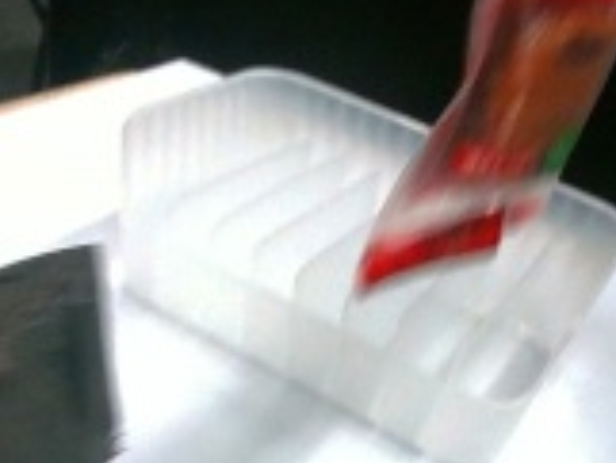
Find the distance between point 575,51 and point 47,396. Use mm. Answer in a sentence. Going straight from point 575,51 to point 47,396 covers 179 mm.
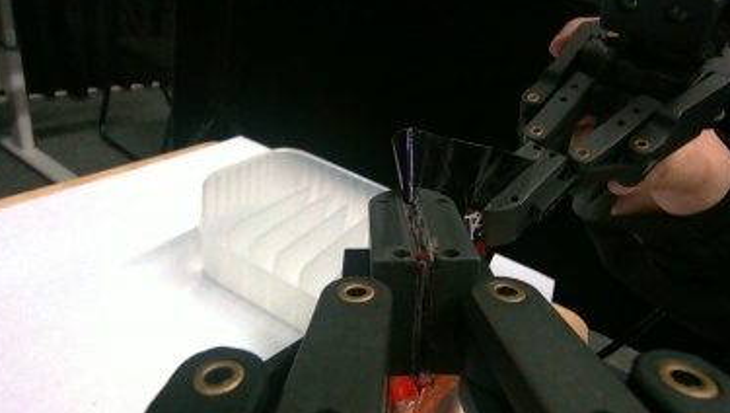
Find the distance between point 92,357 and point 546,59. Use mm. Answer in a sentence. Going straight from point 92,357 to point 546,59 covers 922 mm.
